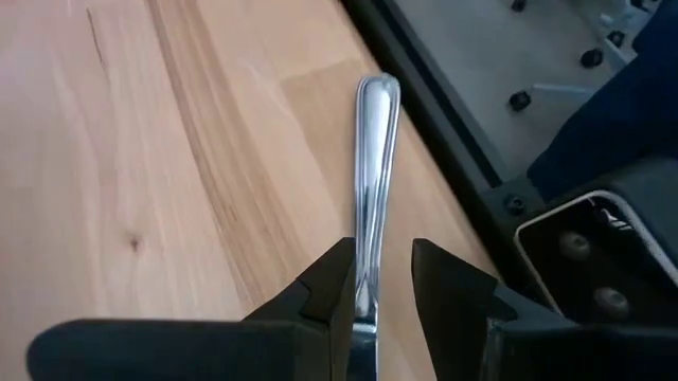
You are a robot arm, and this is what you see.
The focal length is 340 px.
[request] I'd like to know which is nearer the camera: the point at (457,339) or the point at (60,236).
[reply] point at (457,339)
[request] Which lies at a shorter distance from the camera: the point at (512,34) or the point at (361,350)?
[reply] point at (361,350)
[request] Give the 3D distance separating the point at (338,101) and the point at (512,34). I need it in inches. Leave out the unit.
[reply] 57.8
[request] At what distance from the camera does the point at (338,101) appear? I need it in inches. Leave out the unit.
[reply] 6.3
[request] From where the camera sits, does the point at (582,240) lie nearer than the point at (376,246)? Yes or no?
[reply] yes
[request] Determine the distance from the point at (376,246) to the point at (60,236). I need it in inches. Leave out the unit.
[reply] 4.6
